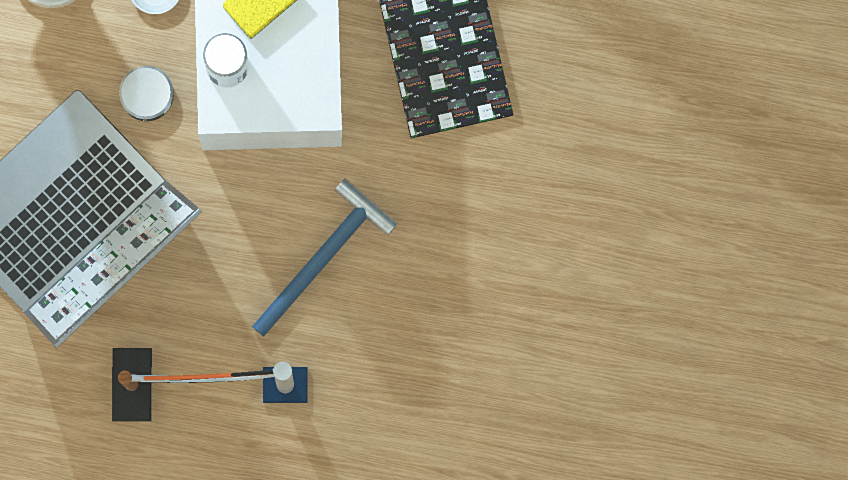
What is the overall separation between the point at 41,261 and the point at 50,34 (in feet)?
1.19

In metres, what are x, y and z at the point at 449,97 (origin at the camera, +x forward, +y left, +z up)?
(5.514, -0.040, 0.226)

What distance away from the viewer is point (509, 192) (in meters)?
5.52

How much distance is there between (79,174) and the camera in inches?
216.09

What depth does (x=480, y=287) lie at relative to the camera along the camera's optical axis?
18.053 ft

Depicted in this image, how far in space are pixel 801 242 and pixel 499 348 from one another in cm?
50.9

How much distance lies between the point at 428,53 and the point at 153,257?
567 millimetres

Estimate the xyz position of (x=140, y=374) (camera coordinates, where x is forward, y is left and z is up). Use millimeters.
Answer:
(5459, 445, -211)

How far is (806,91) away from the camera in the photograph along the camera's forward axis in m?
5.55

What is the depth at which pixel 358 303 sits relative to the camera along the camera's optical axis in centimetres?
549.4

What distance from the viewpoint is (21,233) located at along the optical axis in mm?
5477

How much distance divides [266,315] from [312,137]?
29.6cm

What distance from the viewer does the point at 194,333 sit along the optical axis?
5.48 metres

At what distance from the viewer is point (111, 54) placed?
217.39 inches
